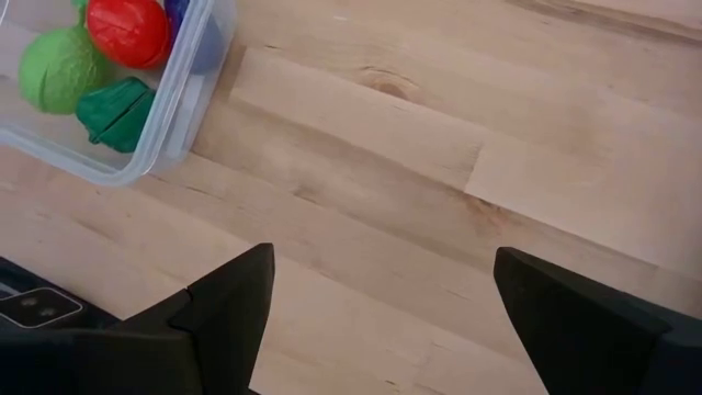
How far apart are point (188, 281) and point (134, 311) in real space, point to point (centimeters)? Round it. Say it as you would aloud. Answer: Six centimetres.
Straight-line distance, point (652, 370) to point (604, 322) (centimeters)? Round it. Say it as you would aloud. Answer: One centimetre.
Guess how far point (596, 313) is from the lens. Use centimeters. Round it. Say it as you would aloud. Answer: Seven centimetres.
